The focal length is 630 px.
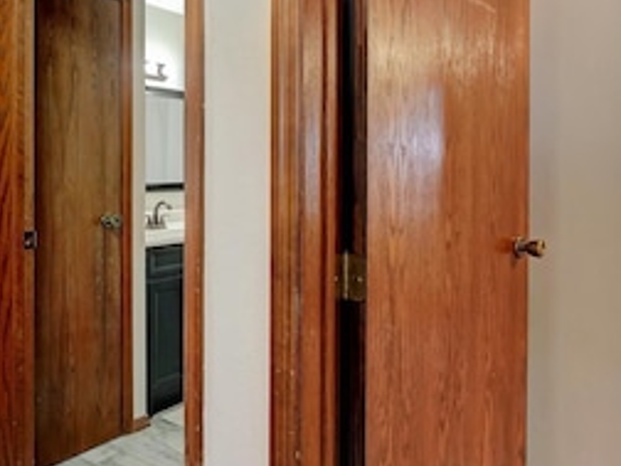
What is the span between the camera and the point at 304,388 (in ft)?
3.77

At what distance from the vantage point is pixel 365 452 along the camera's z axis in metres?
1.23

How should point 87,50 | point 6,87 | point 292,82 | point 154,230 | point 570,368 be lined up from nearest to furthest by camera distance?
point 292,82, point 6,87, point 570,368, point 87,50, point 154,230

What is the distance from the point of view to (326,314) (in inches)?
46.2

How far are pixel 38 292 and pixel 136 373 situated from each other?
73cm

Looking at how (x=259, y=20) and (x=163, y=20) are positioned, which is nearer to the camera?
(x=259, y=20)

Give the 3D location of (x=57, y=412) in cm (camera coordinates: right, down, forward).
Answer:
(-105, 73, 255)

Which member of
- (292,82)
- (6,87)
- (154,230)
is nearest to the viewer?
(292,82)

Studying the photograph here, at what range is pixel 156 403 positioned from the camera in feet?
10.3

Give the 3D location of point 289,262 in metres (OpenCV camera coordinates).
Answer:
(-0.05, 0.05, 1.13)

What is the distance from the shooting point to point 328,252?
116cm

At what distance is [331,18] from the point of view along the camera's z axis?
3.71 feet

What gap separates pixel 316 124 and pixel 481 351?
31.4 inches

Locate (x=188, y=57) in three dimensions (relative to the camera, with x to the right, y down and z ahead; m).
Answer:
(-0.25, -0.35, 1.23)

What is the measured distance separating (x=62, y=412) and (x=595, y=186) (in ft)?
7.02

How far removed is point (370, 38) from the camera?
115cm

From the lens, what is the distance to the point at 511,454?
1.82 metres

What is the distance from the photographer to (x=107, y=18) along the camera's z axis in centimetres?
262

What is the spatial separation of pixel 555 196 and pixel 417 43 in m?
1.04

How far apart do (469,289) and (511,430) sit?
0.49 m

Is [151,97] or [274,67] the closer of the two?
[274,67]

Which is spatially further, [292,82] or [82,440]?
[82,440]

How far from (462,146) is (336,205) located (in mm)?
453
